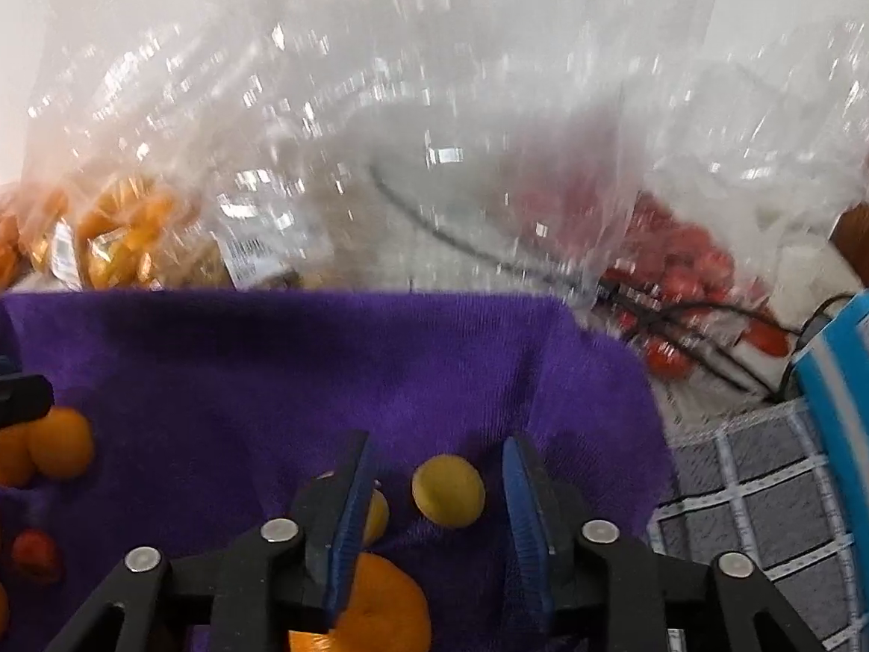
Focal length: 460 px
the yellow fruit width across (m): 0.02
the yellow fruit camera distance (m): 0.14
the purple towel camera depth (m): 0.19
